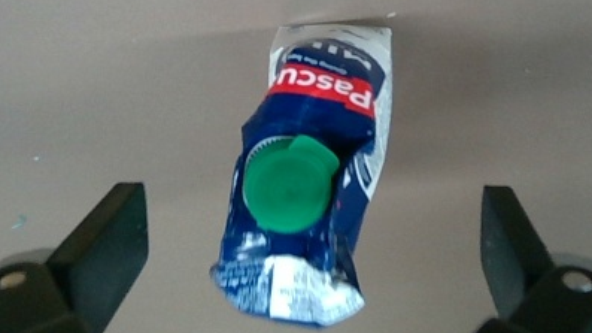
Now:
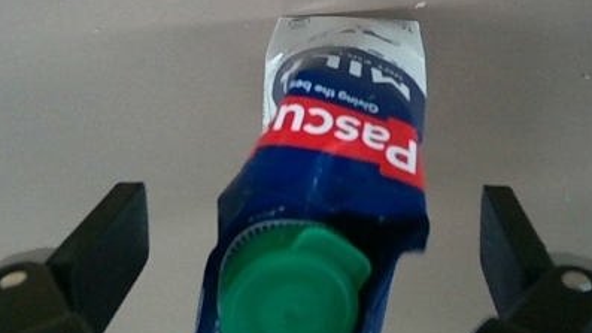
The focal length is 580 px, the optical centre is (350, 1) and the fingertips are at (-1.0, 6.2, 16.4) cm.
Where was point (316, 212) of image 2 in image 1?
[304, 130]
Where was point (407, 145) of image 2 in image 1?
[364, 92]
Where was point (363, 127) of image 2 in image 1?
[335, 82]
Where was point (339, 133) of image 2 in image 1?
[319, 84]
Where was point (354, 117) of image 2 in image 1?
[329, 76]
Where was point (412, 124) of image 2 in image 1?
[369, 82]
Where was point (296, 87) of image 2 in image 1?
[291, 58]
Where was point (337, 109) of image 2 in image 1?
[318, 71]
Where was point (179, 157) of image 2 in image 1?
[198, 140]
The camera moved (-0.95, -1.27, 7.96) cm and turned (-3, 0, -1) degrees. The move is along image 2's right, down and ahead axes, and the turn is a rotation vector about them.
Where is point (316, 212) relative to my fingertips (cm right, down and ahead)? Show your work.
Same point in image 1: (304, 130)
Lens distortion: small
Corrected for the turn = (304, 130) rotated by (3, 0, 1) degrees = (303, 98)
Parallax in y = 98 - 212 = -114 px
Pixels from centre = 98 - 1 = 97 px
Depth = (focal length * move down - pixels from centre * move ahead) / parallax = (580 * (-1.27) - 97 * 7.96) / (-114) = (-736.6 - 772.12) / (-114) = -1508.72 / (-114) = 13.2 cm
Right of the camera = (x - centre x) * depth / focal length = (316 - 350) * 13.2 / 580 = -0.8 cm
Down from the camera = (y - centre y) * depth / focal length = (212 - 1) * 13.2 / 580 = 4.8 cm
From the fingertips = (right, down, depth) - fingertips = (-0.8, 4.8, 13.2) - (-1.0, 6.2, 16.4) = (0.2, -1.4, -3.2) cm
Between the fingers? maybe
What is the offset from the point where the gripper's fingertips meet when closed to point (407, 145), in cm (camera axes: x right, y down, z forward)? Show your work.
Same point in image 1: (364, 92)
Lens distortion: small
Corrected for the turn = (364, 92) rotated by (3, 0, 1) degrees = (363, 61)
Parallax in y = 61 - 145 = -84 px
Pixels from centre = 61 - 1 = 60 px
Depth = (focal length * move down - pixels from centre * move ahead) / parallax = (580 * (-1.27) - 60 * 7.96) / (-84) = (-736.6 - 477.6) / (-84) = -1214.2 / (-84) = 14.5 cm
Right of the camera = (x - centre x) * depth / focal length = (407 - 350) * 14.5 / 580 = 1.4 cm
Down from the camera = (y - centre y) * depth / focal length = (145 - 1) * 14.5 / 580 = 3.6 cm
From the fingertips = (right, down, depth) - fingertips = (1.4, 3.6, 14.5) - (-1.0, 6.2, 16.4) = (2.4, -2.6, -1.9) cm
Between the fingers? no
